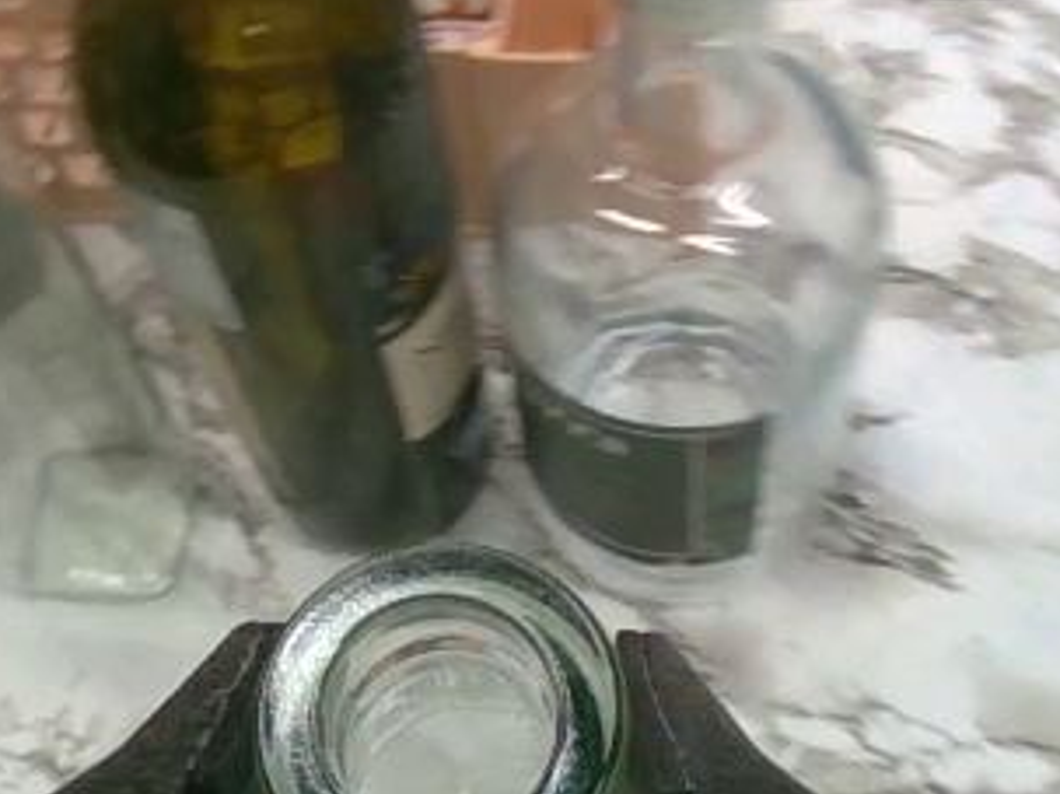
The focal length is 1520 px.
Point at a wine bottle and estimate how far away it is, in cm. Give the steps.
Position in the image: (257, 103)
Endpoints: (85, 107), (422, 39)
Size in pixels = sqrt((422 - 85)**2 + (107 - 39)**2) = 344 px
Real size ~ 6.7 cm
Distance from the camera = focal length * real size / size in pixels = 1520 * 6.7 / 344 = 29.6 cm
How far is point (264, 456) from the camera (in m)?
0.415
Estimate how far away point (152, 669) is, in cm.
44.8
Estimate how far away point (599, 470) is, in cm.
37.4
